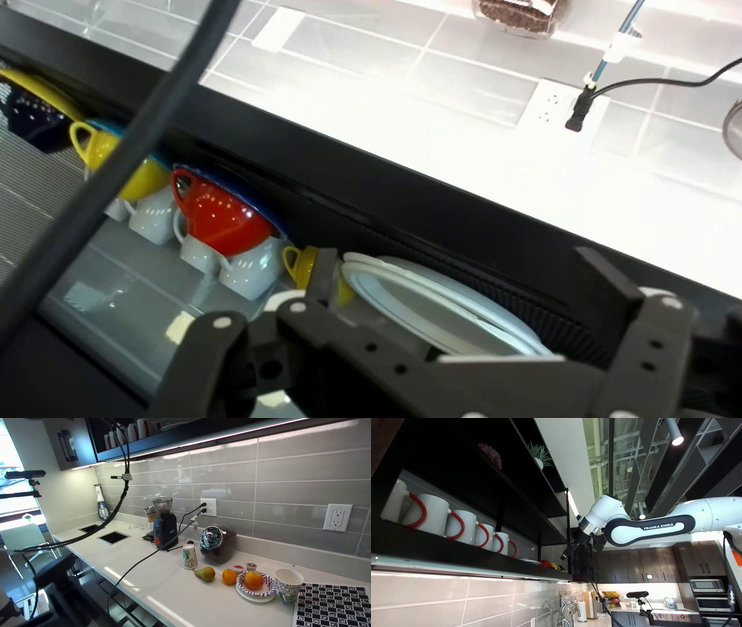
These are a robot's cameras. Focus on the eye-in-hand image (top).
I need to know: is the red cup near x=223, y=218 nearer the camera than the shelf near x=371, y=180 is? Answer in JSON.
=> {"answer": false}
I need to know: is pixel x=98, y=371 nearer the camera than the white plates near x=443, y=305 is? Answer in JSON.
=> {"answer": false}
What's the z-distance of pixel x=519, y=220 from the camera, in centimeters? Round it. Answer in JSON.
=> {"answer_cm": 29}
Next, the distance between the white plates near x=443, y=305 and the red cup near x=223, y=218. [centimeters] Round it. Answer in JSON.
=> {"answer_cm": 23}
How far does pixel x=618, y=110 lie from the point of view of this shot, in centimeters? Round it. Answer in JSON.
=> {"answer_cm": 69}
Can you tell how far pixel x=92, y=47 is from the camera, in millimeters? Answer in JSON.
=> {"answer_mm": 459}
